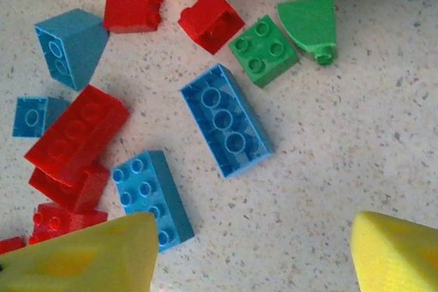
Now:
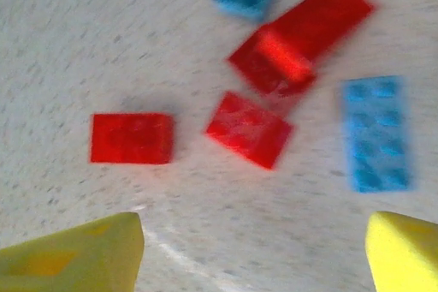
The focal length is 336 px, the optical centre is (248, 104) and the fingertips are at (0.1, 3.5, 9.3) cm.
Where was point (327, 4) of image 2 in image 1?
[83, 111]
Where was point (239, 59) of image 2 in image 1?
[35, 180]
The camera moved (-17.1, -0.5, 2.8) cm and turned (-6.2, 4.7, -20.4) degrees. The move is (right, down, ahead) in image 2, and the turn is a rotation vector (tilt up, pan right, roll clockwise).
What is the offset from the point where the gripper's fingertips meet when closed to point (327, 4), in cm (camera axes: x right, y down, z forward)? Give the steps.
Same point in image 1: (83, 111)
Lens distortion: small
Corrected for the turn = (83, 111) rotated by (6.2, -4.7, 20.4) degrees = (60, 8)
Shift in x = 60 − 327 = -267 px
Pixels from centre = 60 − 248 = -188 px
Depth = (focal length × move right − pixels from centre × move ahead) / shift = (336 × (-17.1) − (-188) × 2.8) / (-267) = (-5745.6 − (-526.4)) / (-267) = -5219.2 / (-267) = 19.5 cm
Right of the camera = (x − centre x) × depth / focal length = (327 − 248) × 19.5 / 336 = 4.6 cm
Down from the camera = (y − centre y) × depth / focal length = (4 − 104) × 19.5 / 336 = -5.8 cm
Offset = (right, down, depth) − fingertips = (4.6, -5.8, 19.5) − (0.1, 3.5, 9.3) = (4.5, -9.3, 10.2) cm
Between the fingers? no
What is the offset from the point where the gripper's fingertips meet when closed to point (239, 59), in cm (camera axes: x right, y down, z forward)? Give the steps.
Same point in image 1: (35, 180)
Lens distortion: small
Corrected for the turn = (35, 180) rotated by (6.2, -4.7, 20.4) degrees = (-12, 59)
Shift in x = -12 − 239 = -251 px
Pixels from centre = -12 − 248 = -260 px
Depth = (focal length × move right − pixels from centre × move ahead) / shift = (336 × (-17.1) − (-260) × 2.8) / (-251) = (-5745.6 − (-728)) / (-251) = -5017.6 / (-251) = 20.0 cm
Right of the camera = (x − centre x) × depth / focal length = (239 − 248) × 20.0 / 336 = -0.5 cm
Down from the camera = (y − centre y) × depth / focal length = (59 − 104) × 20.0 / 336 = -2.7 cm
Offset = (right, down, depth) − fingertips = (-0.5, -2.7, 20.0) − (0.1, 3.5, 9.3) = (-0.6, -6.2, 10.7) cm
Between the fingers? no
